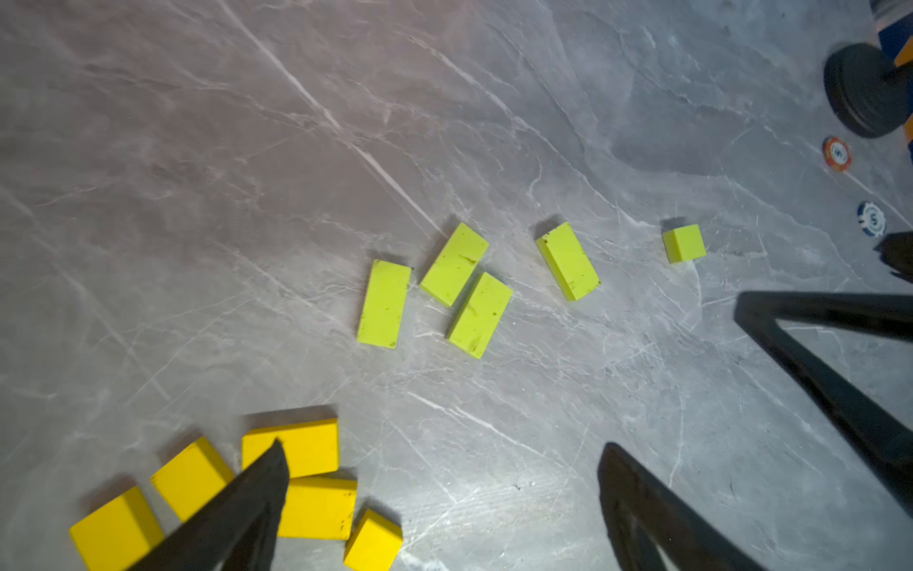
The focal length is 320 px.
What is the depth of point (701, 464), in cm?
29.1
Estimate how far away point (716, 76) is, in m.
0.362
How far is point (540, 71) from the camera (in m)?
0.316
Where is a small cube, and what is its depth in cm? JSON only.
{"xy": [684, 244], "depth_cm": 30.3}
